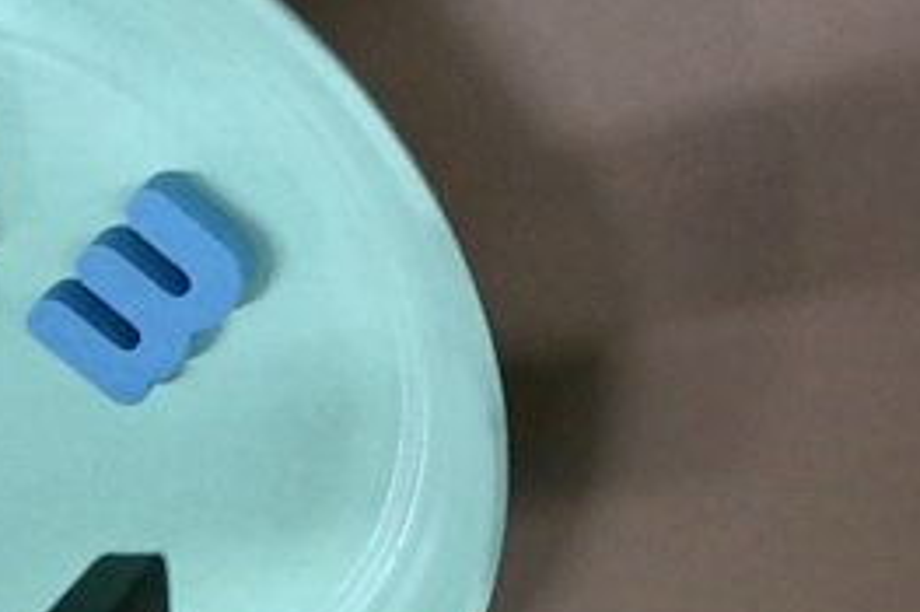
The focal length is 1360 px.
The blue e-like letter near 145,288 is roughly 2.4 centimetres across.
The blue e-like letter near 145,288 has a depth from the camera of 22.2 centimetres.
